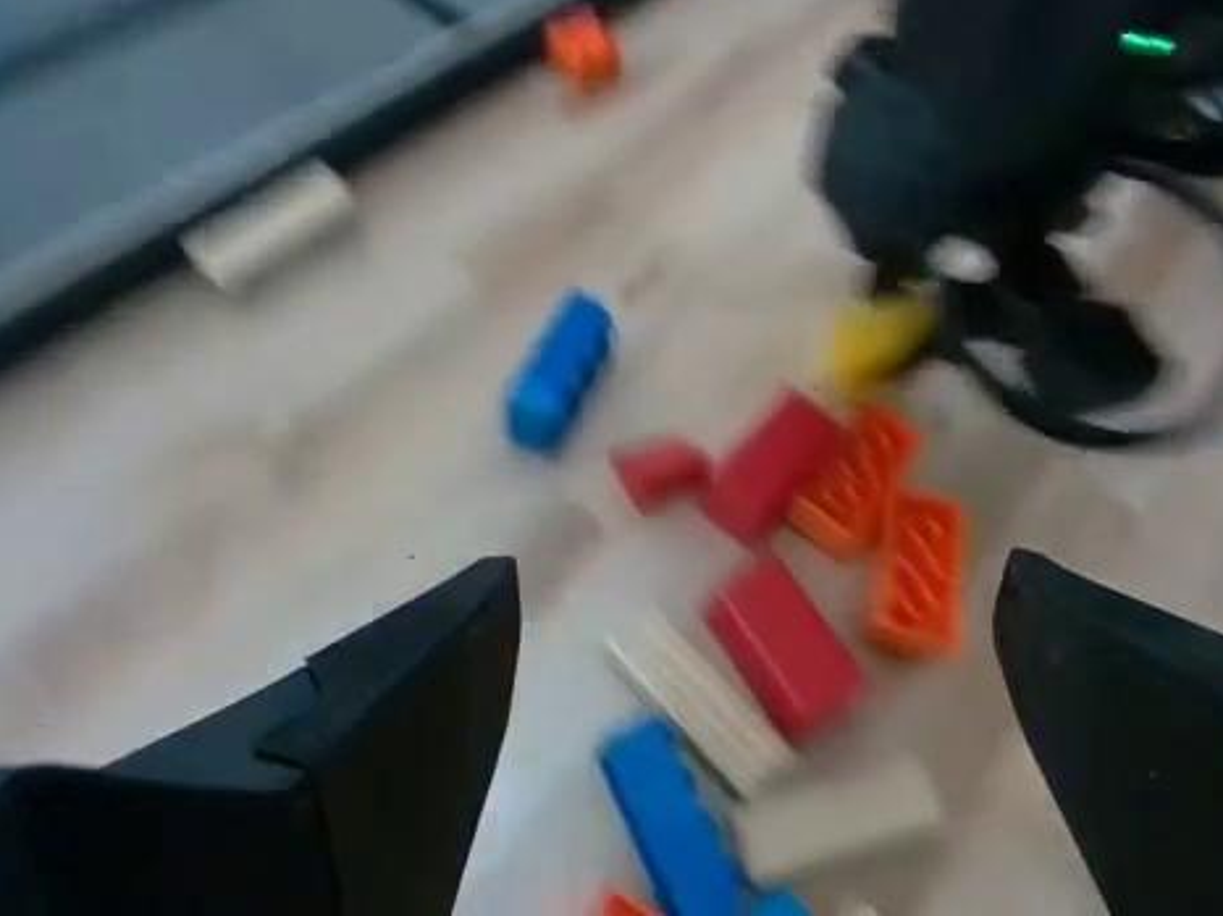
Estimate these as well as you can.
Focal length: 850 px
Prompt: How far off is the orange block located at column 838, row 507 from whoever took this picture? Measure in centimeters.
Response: approx. 35.4 centimeters

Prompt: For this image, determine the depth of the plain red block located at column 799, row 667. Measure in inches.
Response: approx. 12.2 inches

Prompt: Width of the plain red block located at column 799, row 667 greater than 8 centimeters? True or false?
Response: false

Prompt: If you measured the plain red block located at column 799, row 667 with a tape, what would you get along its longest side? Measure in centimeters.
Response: approx. 6.3 centimeters

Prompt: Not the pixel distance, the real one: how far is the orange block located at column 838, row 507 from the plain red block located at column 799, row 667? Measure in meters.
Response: approx. 0.075 meters

